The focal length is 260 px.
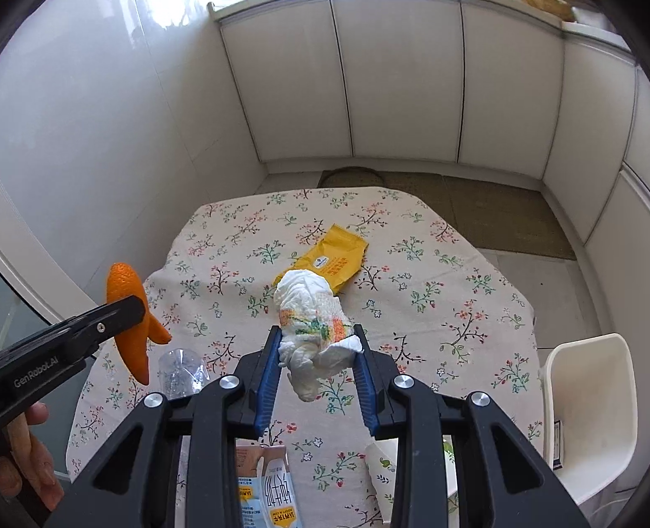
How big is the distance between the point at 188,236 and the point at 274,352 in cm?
43.3

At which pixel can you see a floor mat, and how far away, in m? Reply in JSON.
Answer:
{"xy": [468, 204], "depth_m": 0.784}

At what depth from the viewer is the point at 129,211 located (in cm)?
45.2

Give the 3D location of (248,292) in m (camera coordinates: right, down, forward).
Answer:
(-0.099, 0.036, 0.320)

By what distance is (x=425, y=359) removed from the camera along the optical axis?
242mm

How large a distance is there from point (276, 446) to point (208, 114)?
0.859 m

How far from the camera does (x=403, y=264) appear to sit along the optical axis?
32.5cm

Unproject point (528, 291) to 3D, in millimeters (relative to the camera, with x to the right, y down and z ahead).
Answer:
(559, 69, 536)

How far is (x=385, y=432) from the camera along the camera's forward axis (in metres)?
0.060

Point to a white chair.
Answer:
(593, 412)

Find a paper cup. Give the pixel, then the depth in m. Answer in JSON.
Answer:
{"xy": [382, 466], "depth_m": 0.157}

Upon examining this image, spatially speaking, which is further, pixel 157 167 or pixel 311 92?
pixel 311 92

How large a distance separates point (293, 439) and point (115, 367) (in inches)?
11.67

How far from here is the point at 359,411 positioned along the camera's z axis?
0.217 meters

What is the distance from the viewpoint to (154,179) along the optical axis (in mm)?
514

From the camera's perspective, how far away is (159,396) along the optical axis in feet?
0.190

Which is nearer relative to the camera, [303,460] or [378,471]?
[378,471]

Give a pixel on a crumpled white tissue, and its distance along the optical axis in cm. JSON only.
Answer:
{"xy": [313, 316], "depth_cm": 10.2}

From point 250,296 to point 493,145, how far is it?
94.1cm

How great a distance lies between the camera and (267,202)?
1.453 ft

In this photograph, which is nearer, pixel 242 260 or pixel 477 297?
pixel 477 297
